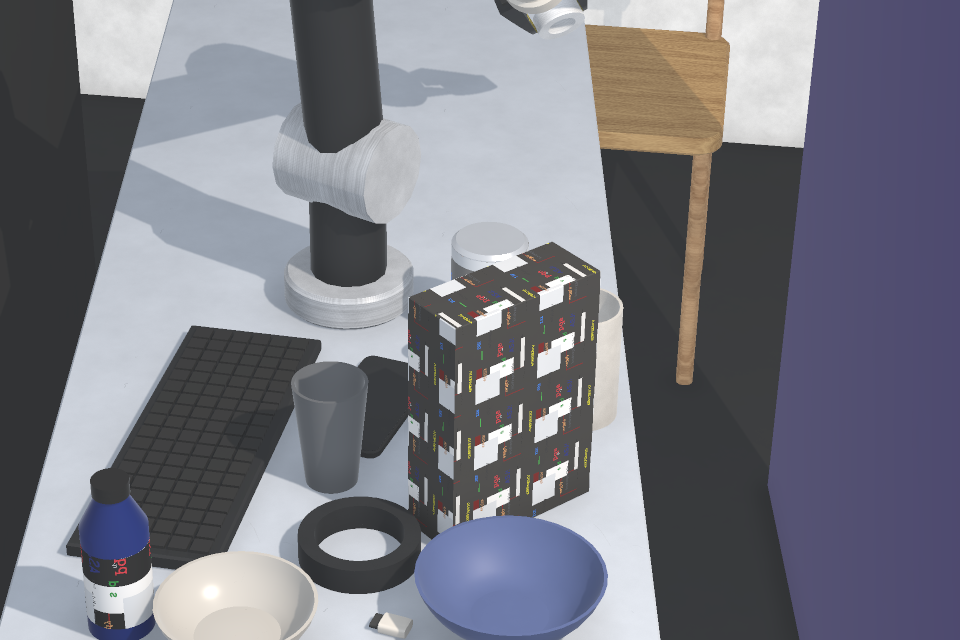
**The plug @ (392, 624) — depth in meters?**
~1.75 m

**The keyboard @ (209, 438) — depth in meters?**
~1.95 m

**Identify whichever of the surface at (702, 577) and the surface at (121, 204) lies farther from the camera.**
the surface at (702, 577)

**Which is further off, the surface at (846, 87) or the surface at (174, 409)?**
the surface at (846, 87)

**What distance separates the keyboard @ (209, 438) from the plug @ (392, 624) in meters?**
~0.30 m

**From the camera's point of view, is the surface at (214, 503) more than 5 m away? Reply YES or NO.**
NO

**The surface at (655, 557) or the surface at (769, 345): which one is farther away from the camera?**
the surface at (769, 345)

